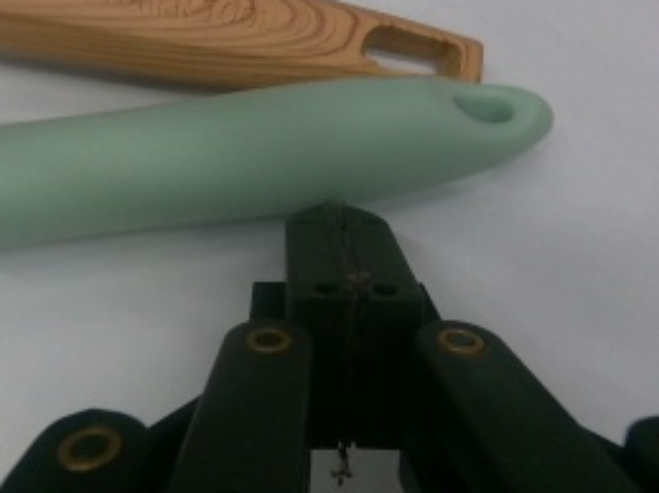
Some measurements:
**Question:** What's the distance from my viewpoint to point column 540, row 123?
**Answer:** From the viewpoint of this photo, point column 540, row 123 is 109 mm away.

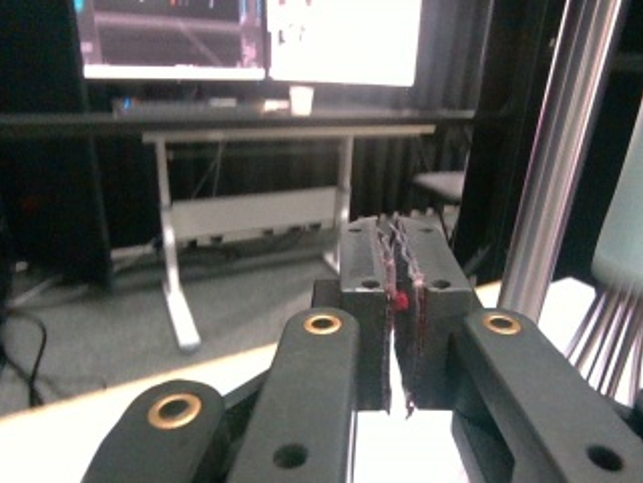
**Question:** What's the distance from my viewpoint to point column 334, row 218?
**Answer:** From the viewpoint of this photo, point column 334, row 218 is 1906 mm away.

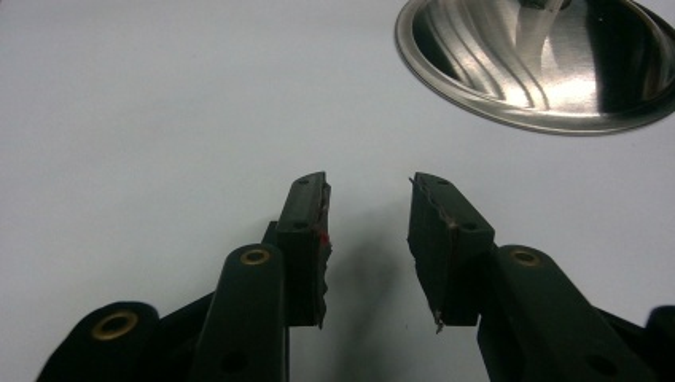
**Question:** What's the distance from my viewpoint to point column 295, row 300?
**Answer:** From the viewpoint of this photo, point column 295, row 300 is 71 mm away.

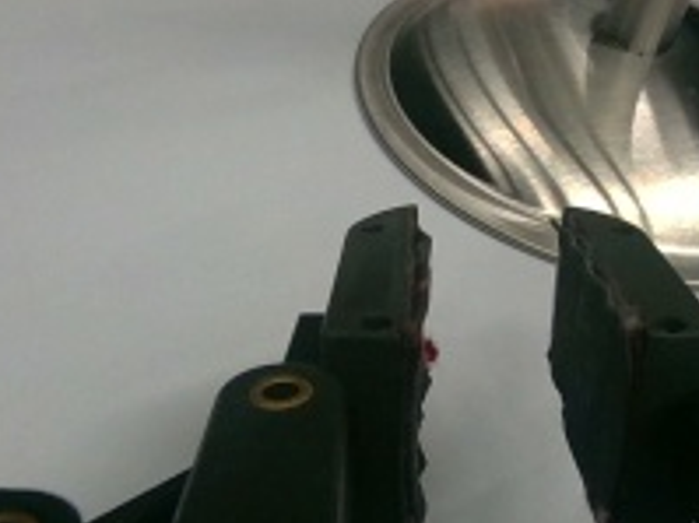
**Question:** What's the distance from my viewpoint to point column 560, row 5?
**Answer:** From the viewpoint of this photo, point column 560, row 5 is 236 mm away.

